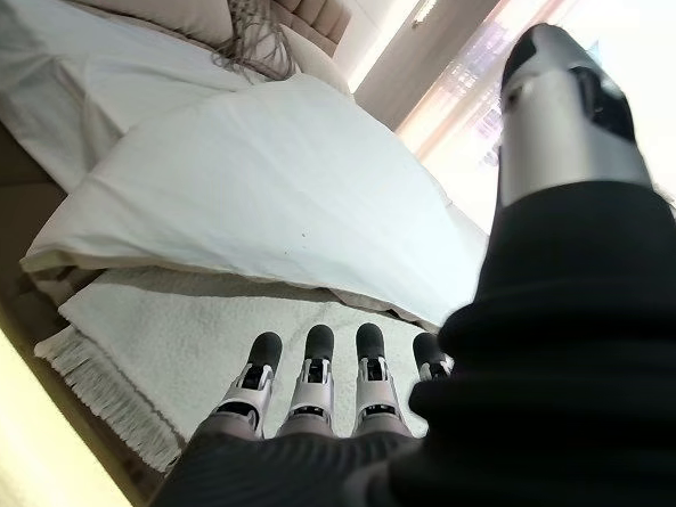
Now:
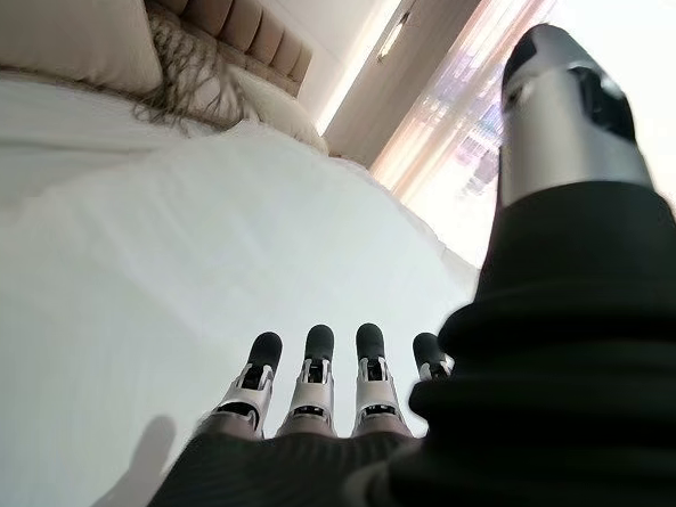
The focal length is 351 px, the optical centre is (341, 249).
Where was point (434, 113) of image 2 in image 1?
[462, 83]
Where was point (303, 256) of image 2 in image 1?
[341, 167]
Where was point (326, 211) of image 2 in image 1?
[357, 144]
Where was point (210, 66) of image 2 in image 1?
[268, 24]
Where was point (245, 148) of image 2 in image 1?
[302, 93]
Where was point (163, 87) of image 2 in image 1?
[233, 39]
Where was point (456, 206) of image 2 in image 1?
[471, 176]
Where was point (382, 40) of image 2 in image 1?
[418, 7]
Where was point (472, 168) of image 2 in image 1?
[491, 141]
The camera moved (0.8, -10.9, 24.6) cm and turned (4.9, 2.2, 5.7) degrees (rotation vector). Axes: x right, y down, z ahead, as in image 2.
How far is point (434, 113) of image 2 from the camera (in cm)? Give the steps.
In image 1: (462, 83)
Lens distortion: small
With the camera's turn undone = (462, 83) rotated by (-4.9, -2.2, -5.7) degrees = (428, 110)
Parallax in x = 428 − 434 = -6 px, too small to triangulate
Estimated depth ≈ 256.1 cm
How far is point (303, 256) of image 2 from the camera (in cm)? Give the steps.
In image 1: (341, 167)
Lens distortion: small
With the camera's turn undone = (341, 167) rotated by (-4.9, -2.2, -5.7) degrees = (321, 199)
Parallax in y = 199 − 256 = -57 px
Pixels from centre = 199 − 249 = -50 px
Depth = (focal length × move down − pixels from centre × move ahead) ÷ parallax = (351 × (-10.9) − (-50) × 24.6) ÷ (-57) = (-3825.9 − (-1230)) ÷ (-57) = -2595.9 ÷ (-57) = 45.5 cm
